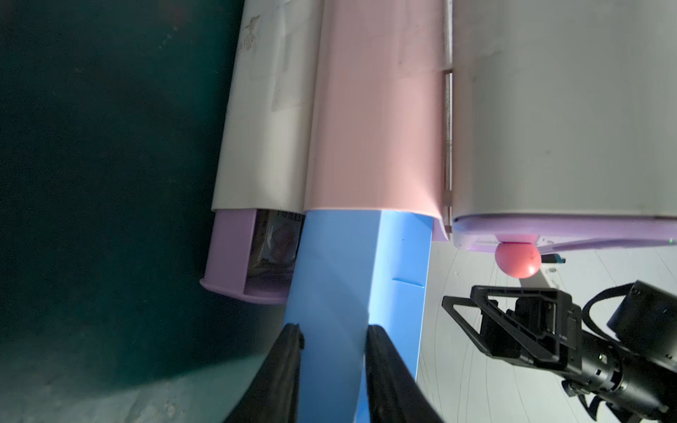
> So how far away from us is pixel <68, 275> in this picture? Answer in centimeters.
10.3 centimeters
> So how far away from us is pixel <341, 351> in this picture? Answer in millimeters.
85 millimeters
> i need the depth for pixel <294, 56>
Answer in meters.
0.133 meters
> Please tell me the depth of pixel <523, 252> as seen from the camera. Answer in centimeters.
15.3 centimeters
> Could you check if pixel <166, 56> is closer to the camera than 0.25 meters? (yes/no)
Yes
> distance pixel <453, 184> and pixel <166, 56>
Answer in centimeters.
17.2 centimeters
